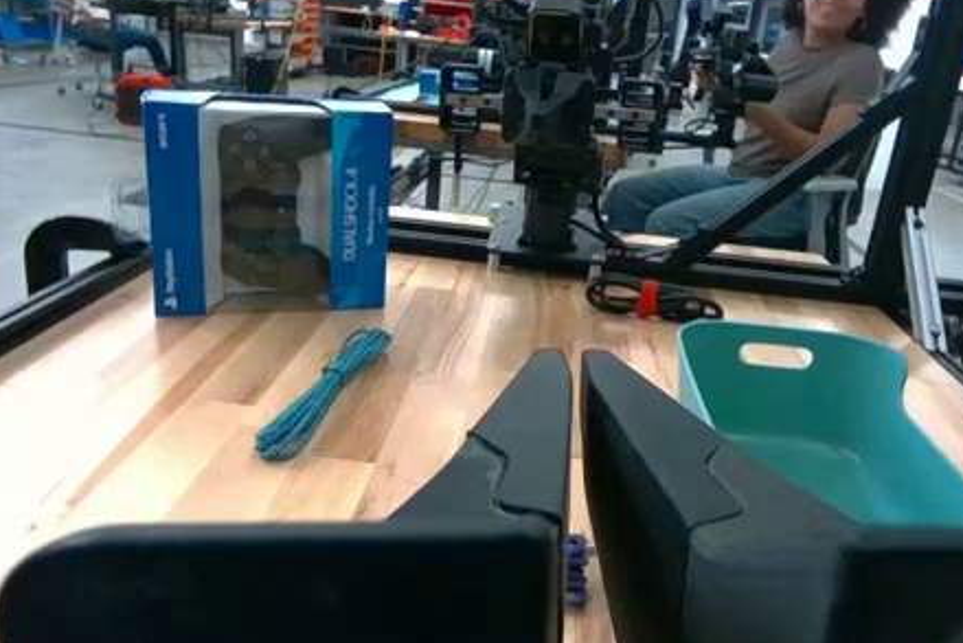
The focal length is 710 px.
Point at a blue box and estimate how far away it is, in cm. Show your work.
Location: (266, 165)
Edge pixels: (150, 202), (389, 202)
Span in the image = 389 - 150 = 239 px
Real span ≈ 17.5 cm
Depth = focal length * real span / span in the image = 710 * 17.5 / 239 = 52.0 cm
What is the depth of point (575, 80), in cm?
61.0
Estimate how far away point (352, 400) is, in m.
0.464
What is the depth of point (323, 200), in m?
0.576
